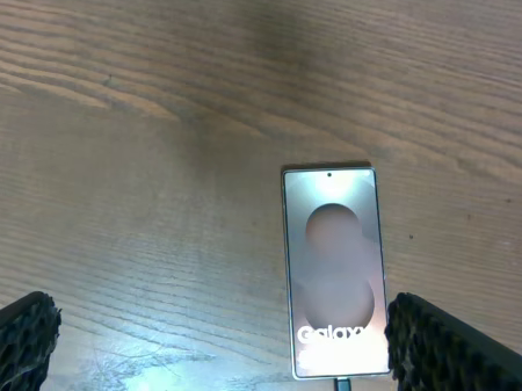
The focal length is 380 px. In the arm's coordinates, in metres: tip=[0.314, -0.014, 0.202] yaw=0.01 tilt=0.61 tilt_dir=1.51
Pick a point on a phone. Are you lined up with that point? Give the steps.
Phone: at (330, 192)
Where the gripper would land if lowered straight down: (209, 264)
Offset right in the picture ≈ 0.096 m
Offset up in the picture ≈ 0.059 m
Picture right, in the arm's axes = (cos(yaw), sin(yaw)) = (cos(0.01), sin(0.01)) = (1.000, 0.010)
Picture up, in the arm's axes = (-sin(yaw), cos(yaw)) = (-0.010, 1.000)
Move = offset right × picture right + offset up × picture up = 0.096 × (1.000, 0.010) + 0.059 × (-0.010, 1.000) = (0.095, 0.060) m
Target = tip + move = (0.314, -0.014) + (0.095, 0.060) = (0.409, 0.046) m
Distance to move = √(0.095² + 0.060²) = 0.112 m
Lined up (within 0.02 m)? 0.112 ≥ 0.02, so no
